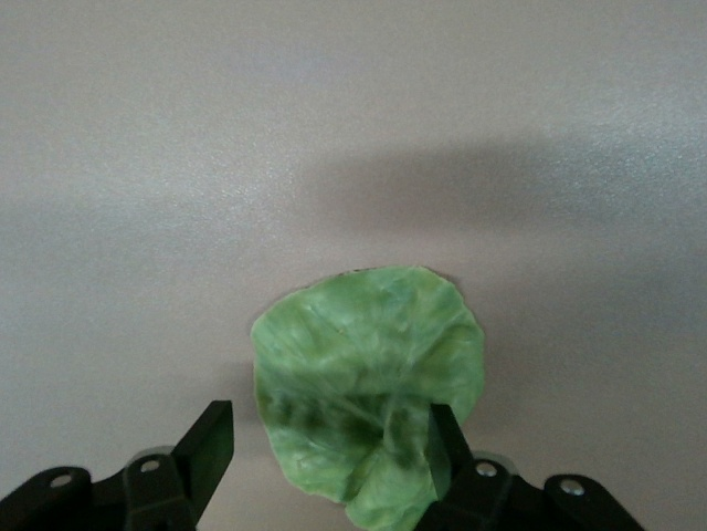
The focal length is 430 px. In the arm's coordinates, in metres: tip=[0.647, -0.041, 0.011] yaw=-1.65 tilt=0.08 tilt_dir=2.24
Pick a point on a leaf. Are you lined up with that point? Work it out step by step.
Leaf: pixel (367, 347)
Going straight down, the gripper lands at: (333, 419)
Gap right in the picture ≈ 0.015 m
Gap up in the picture ≈ 0.031 m
Picture right, in the arm's axes = (cos(yaw), sin(yaw)) = (cos(-1.65), sin(-1.65)) = (-0.079, -0.997)
Picture up, in the arm's axes = (-sin(yaw), cos(yaw)) = (0.997, -0.079)
Move = gap right · picture right + gap up · picture up = 0.015 · (-0.079, -0.997) + 0.031 · (0.997, -0.079) = (0.030, -0.017) m
Target = tip + move = (0.647, -0.041) + (0.030, -0.017) = (0.677, -0.058) m
Length of the move = √(0.030² + (-0.017)²) = 0.034 m
Lined up (within 0.02 m)? 0.034 ≥ 0.02, so no
